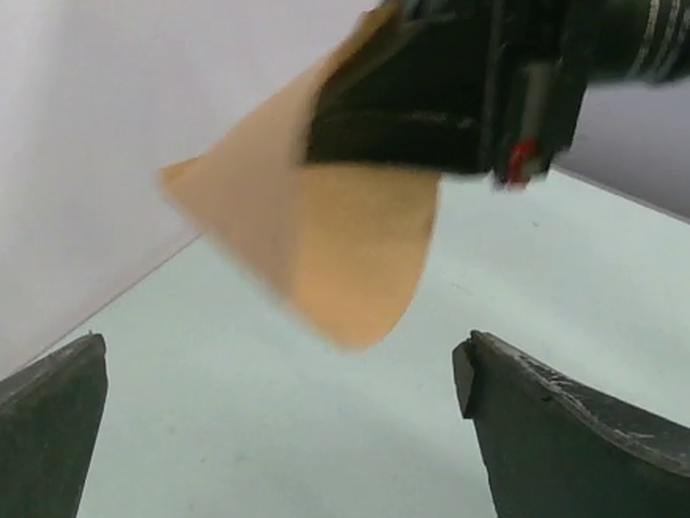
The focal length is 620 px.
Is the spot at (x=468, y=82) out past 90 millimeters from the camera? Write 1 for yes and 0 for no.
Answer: 1
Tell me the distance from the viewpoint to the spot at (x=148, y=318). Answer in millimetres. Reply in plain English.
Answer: The distance between the lens and the spot at (x=148, y=318) is 710 millimeters.
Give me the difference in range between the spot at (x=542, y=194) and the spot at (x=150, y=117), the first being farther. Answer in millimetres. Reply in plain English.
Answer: From the viewpoint, the spot at (x=542, y=194) is farther than the spot at (x=150, y=117) by approximately 145 millimeters.
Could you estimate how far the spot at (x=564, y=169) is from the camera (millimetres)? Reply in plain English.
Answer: Relative to the camera, the spot at (x=564, y=169) sits at a depth of 911 millimeters.
